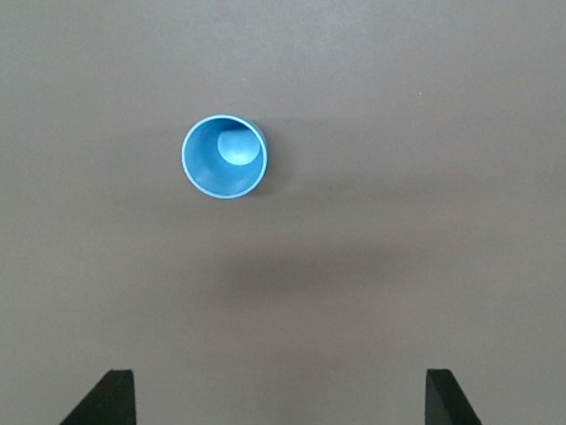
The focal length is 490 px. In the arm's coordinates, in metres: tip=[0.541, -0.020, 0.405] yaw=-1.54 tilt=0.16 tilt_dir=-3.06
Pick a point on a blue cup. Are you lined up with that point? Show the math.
Blue cup: at (225, 157)
Spot straight below the gripper: (300, 161)
Offset right in the image ~ -0.084 m
Offset up in the image ~ 0.009 m
Image right, in the arm's axes = (cos(yaw), sin(yaw)) = (cos(-1.54), sin(-1.54)) = (0.031, -1.000)
Image up, in the arm's axes = (-sin(yaw), cos(yaw)) = (1.000, 0.031)
Move = offset right * image right + offset up * image up = -0.084 * (0.031, -1.000) + 0.009 * (1.000, 0.031) = (0.006, 0.084) m
Goal = tip + move = (0.541, -0.020) + (0.006, 0.084) = (0.547, 0.064) m
Length of the move = sqrt(0.006**2 + 0.084**2) = 0.084 m
Lined up (within 0.02 m)? 0.084 >= 0.02, so no
